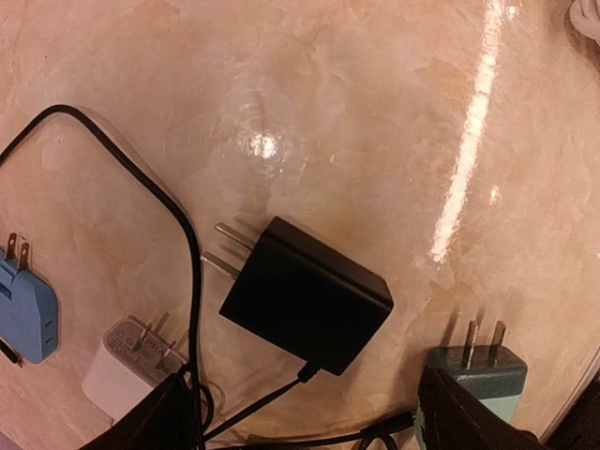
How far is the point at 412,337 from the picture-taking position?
0.428 ft

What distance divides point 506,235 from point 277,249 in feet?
0.303

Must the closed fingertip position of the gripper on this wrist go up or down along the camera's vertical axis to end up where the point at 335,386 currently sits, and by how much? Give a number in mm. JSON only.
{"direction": "down", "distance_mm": 23}

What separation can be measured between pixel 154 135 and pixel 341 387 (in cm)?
13.6

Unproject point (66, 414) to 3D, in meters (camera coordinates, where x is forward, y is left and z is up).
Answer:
(0.172, 0.172, -0.138)

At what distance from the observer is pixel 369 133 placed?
0.373 feet

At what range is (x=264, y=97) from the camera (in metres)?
0.114

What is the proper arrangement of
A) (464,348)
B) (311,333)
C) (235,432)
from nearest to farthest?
(311,333) → (464,348) → (235,432)

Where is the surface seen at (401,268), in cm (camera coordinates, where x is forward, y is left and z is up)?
(12.4, -3.9, -1.7)

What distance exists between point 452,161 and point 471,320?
6.8 cm

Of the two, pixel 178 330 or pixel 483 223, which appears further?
pixel 178 330

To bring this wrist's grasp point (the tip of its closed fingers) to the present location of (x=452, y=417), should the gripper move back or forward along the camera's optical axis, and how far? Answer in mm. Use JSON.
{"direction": "back", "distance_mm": 25}

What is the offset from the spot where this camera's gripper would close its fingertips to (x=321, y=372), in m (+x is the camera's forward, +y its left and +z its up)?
(0.044, -0.008, -0.015)

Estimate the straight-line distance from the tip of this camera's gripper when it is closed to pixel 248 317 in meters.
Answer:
0.030

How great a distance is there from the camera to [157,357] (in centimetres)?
13.2

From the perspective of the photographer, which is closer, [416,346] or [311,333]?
[311,333]

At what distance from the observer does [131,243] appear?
0.433ft

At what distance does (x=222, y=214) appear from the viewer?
0.125m

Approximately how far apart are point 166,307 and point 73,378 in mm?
104

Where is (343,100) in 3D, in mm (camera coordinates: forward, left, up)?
(112, -15, 44)

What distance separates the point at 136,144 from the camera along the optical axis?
4.80 inches

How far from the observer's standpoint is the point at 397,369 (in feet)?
0.442

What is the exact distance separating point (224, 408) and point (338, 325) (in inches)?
3.61

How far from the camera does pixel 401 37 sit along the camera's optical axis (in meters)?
0.104

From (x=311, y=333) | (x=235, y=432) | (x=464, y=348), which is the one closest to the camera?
(x=311, y=333)

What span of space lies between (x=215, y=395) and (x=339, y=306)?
3.66 inches

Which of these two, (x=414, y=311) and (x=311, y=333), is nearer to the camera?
(x=311, y=333)
